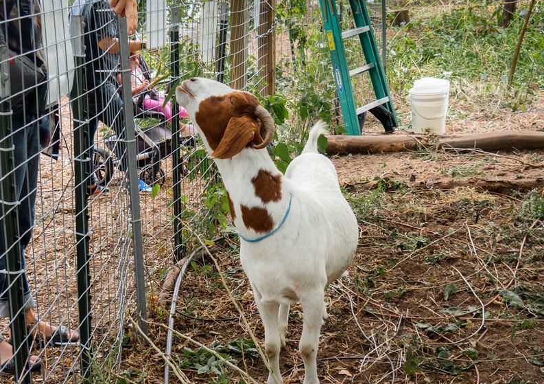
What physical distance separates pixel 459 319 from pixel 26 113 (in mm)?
2521

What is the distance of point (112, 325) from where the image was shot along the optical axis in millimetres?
3119

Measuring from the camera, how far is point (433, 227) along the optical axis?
4.77m

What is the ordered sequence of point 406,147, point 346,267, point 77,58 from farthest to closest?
point 406,147
point 346,267
point 77,58

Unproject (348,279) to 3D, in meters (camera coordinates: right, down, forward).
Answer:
(0.49, 0.56, 4.01)

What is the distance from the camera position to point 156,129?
19.3 ft

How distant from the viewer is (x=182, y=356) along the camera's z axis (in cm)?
323

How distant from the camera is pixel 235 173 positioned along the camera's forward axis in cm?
264

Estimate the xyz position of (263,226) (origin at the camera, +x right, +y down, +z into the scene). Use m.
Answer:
(-0.03, 0.14, 2.64)

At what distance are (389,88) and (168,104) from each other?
176 inches

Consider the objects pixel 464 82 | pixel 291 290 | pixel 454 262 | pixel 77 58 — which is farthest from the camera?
pixel 464 82

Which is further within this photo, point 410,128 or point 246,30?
point 410,128

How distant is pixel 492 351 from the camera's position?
324 cm

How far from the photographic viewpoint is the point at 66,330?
3227 millimetres

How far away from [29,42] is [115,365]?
1.51m

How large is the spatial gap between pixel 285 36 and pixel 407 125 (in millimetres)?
2992

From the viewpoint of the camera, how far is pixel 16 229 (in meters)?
2.05

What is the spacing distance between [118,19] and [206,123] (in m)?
0.62

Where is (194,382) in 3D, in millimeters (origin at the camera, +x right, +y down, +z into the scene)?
(-374, 917, 3041)

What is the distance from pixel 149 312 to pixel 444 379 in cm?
160

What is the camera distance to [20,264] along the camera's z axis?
2.08 metres

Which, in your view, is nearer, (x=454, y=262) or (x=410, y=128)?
(x=454, y=262)

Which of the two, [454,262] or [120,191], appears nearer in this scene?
[120,191]
